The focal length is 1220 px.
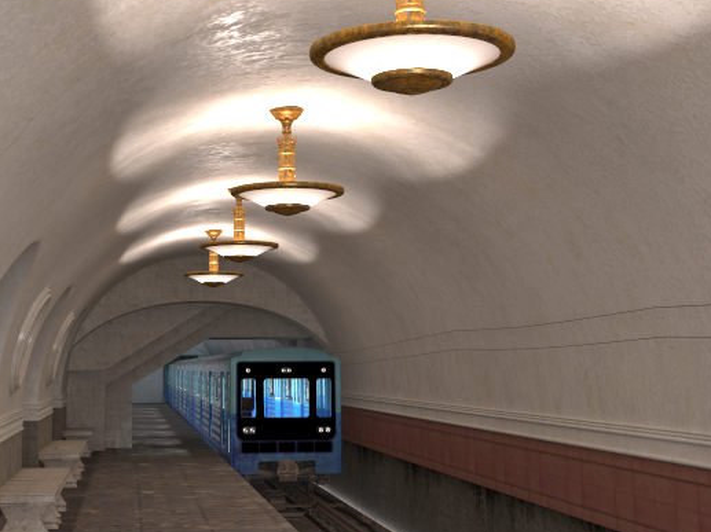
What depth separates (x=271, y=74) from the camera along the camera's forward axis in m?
9.42

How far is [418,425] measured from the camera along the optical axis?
60.0ft

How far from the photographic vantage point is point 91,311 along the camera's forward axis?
2441 cm

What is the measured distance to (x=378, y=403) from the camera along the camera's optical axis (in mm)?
21086

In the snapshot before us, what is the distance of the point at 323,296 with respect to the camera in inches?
894

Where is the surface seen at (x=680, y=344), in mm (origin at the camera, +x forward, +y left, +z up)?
(9533, -2447, -586)

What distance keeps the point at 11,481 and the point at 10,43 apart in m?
8.88

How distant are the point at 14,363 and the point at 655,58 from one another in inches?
326

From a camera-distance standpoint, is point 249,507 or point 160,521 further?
point 249,507

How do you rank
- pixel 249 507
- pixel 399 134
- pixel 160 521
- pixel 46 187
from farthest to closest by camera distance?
pixel 249 507 > pixel 160 521 > pixel 399 134 > pixel 46 187

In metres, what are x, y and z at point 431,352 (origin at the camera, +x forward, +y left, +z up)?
(17.10, -1.03, -1.19)

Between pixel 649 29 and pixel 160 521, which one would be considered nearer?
pixel 649 29

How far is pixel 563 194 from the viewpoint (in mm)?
10078

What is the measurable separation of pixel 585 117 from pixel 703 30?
1975 mm

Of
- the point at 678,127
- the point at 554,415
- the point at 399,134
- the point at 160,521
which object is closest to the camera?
the point at 678,127

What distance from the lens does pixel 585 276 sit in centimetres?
1081

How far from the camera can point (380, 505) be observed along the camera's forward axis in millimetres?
21585

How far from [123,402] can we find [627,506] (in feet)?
58.0

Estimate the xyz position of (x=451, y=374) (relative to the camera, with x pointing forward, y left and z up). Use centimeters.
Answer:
(1625, -125, -142)

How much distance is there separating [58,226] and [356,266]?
7826 millimetres

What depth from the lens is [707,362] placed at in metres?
9.15

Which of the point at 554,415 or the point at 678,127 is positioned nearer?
the point at 678,127

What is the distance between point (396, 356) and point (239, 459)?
5.44 m
